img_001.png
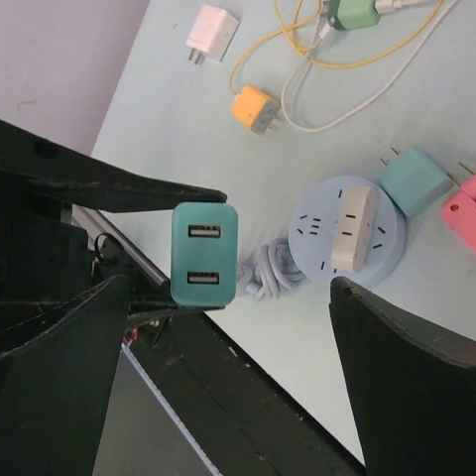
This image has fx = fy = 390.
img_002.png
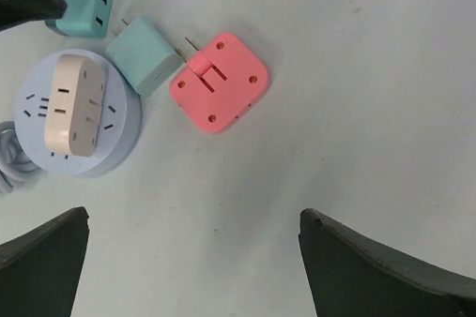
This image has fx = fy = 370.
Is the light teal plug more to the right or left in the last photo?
left
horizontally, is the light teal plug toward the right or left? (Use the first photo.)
right
